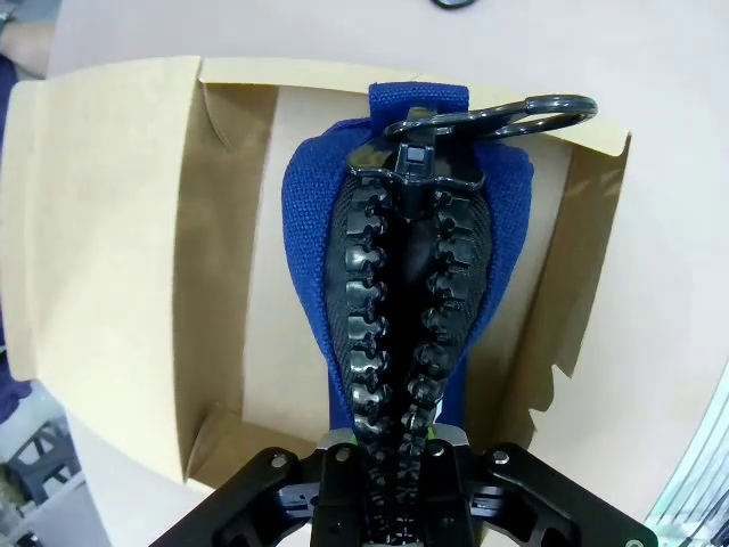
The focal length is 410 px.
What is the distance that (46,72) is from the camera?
10.31 inches

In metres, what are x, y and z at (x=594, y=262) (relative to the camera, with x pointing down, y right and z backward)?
(-0.008, 0.101, -0.162)

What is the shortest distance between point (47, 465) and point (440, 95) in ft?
8.044

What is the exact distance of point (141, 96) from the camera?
166 millimetres

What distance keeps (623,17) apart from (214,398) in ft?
1.164

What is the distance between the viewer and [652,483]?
0.822 feet

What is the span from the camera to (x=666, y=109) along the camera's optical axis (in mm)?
189

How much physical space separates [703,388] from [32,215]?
49.6cm

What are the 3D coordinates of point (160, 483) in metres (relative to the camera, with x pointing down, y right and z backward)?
(0.204, -0.206, -0.344)

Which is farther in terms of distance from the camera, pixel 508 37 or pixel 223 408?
pixel 223 408

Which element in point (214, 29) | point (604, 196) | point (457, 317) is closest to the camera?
point (457, 317)

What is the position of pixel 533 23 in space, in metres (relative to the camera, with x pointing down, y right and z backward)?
(-0.150, 0.099, -0.195)

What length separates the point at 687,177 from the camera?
7.72 inches

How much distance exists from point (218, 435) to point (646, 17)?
1.284ft

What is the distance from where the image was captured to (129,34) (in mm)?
241

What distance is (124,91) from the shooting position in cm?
16.9

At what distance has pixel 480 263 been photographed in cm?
9.2

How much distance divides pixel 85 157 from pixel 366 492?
218 mm

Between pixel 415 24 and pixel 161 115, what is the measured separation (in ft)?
0.494

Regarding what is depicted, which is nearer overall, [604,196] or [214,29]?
[604,196]

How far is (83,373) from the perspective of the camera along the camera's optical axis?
226mm

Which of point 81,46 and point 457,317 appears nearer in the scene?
point 457,317

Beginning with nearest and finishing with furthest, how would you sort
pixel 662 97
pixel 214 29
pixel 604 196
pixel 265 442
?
pixel 604 196
pixel 662 97
pixel 214 29
pixel 265 442
